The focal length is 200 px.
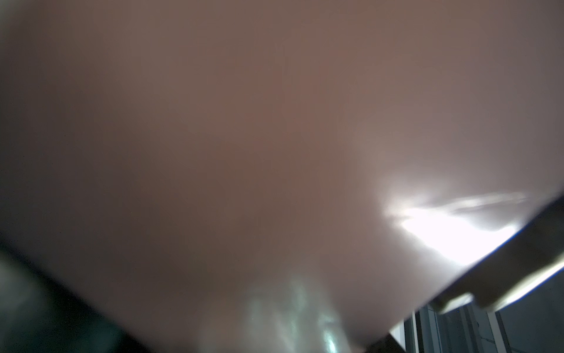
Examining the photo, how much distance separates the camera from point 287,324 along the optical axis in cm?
6.1

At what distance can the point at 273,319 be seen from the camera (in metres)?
0.060

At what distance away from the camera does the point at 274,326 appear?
0.201 feet
